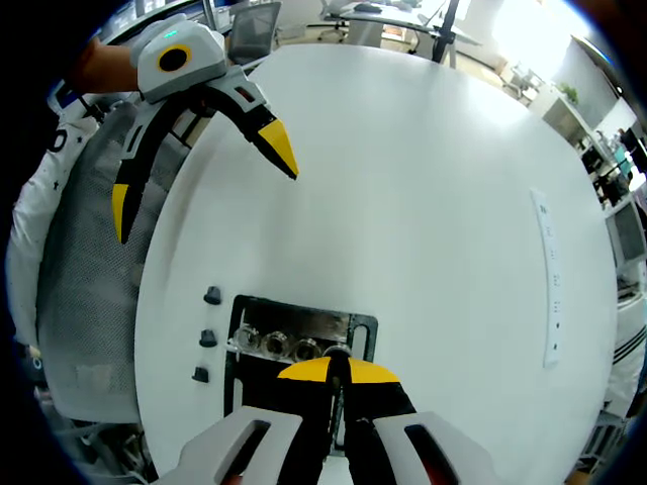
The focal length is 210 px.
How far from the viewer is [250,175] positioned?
237 millimetres

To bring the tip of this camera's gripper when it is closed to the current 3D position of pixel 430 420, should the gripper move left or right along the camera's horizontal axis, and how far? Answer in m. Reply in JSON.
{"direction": "right", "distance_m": 0.028}

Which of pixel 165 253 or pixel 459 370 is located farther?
pixel 165 253

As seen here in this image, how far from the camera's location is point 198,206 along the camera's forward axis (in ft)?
0.739

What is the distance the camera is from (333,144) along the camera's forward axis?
0.250 metres

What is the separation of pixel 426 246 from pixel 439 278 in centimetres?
3.7

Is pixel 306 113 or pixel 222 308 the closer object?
pixel 222 308

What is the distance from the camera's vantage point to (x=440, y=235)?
21.7 centimetres

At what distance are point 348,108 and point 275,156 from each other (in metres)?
0.210

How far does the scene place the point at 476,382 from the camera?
6.74 inches

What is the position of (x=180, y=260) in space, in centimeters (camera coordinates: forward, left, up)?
(20.6, 17.8, -0.4)

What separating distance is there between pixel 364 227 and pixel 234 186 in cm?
16.3

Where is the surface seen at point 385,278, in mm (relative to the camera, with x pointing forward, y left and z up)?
(204, -52, -21)

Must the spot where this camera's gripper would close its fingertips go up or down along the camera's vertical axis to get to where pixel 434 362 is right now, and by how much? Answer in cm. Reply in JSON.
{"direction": "down", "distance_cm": 4.5}

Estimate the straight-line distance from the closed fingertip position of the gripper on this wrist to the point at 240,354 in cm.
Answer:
7.7

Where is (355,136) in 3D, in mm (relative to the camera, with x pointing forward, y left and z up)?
(255, -31, 160)

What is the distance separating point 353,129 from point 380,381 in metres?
0.291

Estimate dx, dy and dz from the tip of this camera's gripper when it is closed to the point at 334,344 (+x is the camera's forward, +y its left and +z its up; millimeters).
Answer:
(19, 3, -1)

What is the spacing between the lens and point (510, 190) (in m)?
0.242

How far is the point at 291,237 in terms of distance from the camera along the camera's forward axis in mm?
214

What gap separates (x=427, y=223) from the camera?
221 millimetres

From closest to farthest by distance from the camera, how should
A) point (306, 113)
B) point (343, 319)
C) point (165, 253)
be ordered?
point (343, 319)
point (165, 253)
point (306, 113)

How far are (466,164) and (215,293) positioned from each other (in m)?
0.361

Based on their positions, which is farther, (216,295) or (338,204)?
(338,204)

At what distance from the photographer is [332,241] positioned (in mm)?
214

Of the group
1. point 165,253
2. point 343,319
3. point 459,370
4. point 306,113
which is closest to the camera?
point 343,319

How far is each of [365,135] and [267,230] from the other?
0.594 feet
